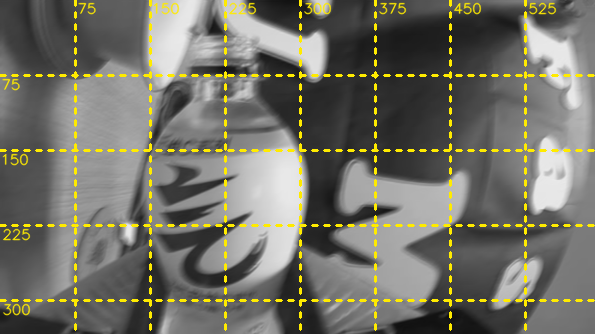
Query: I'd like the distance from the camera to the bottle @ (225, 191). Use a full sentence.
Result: Along the camera's viewing axis, the bottle @ (225, 191) is 9.9cm out.
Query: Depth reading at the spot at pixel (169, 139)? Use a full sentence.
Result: The camera is separated from the spot at pixel (169, 139) by 10.3cm.
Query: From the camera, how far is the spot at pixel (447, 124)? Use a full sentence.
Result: The spot at pixel (447, 124) is at a depth of 74.7cm.
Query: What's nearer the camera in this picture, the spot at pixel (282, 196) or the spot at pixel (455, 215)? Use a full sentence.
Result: For the spot at pixel (282, 196) versus the spot at pixel (455, 215), closer to the camera is the spot at pixel (282, 196).
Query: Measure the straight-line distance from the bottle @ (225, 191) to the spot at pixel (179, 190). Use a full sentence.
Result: Taking depth into account, the bottle @ (225, 191) and the spot at pixel (179, 190) are 1.5cm apart.
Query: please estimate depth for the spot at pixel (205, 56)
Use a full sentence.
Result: From where the picture was taken, the spot at pixel (205, 56) is about 10.4cm away.
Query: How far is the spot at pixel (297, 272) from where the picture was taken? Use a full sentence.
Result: The distance between the lens and the spot at pixel (297, 272) is 12.6cm.
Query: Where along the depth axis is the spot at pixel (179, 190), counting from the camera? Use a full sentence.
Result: Seen from the camera, the spot at pixel (179, 190) lies at a depth of 9.9cm.
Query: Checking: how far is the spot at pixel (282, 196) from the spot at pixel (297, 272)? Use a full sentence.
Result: A string stretched from the spot at pixel (282, 196) to the spot at pixel (297, 272) would measure 4.0cm.
